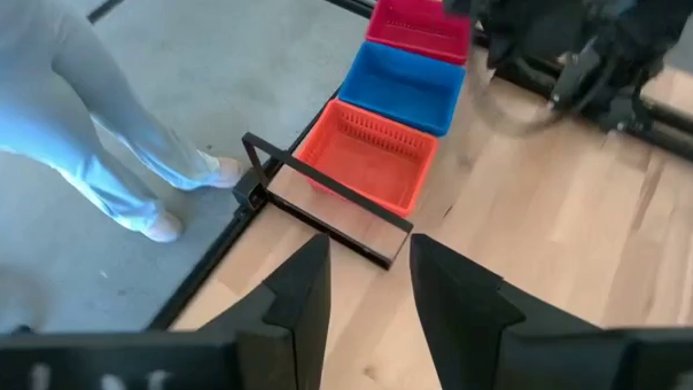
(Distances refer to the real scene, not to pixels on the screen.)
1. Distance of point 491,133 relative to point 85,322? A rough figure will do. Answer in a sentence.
It's about 1387 mm.
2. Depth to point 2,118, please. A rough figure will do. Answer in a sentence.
It's 670 mm away.
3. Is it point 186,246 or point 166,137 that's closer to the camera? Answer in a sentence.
That would be point 166,137.
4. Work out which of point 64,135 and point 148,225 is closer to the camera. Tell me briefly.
Looks like point 64,135.
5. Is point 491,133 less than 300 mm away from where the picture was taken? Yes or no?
No
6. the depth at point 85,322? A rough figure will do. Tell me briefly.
Depth: 1232 mm.
